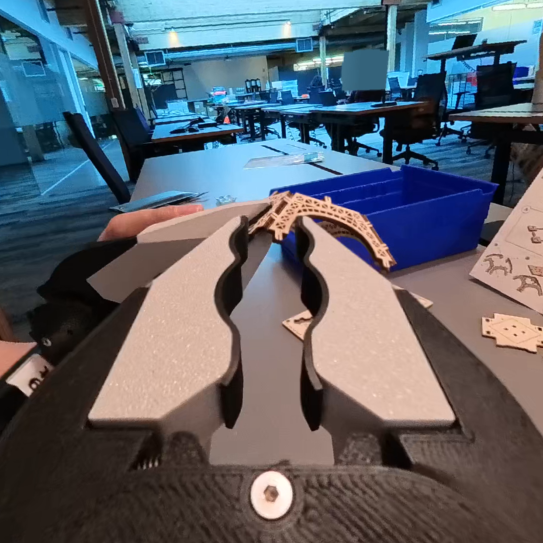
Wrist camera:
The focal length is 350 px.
> From where the camera stands, is pixel (110, 416) or pixel (201, 119) closer?
Pixel (110, 416)
> Is pixel (325, 198) nearer the camera than pixel (450, 222), or is it the reverse?
Pixel (325, 198)
> How far is pixel (22, 262) from where the picture was taken? Round it.
About 2.64 m
> Give me the depth of pixel (32, 459). Round it.
About 0.06 m
> How much distance separates the camera from pixel (341, 516)? Round it.
About 0.05 m
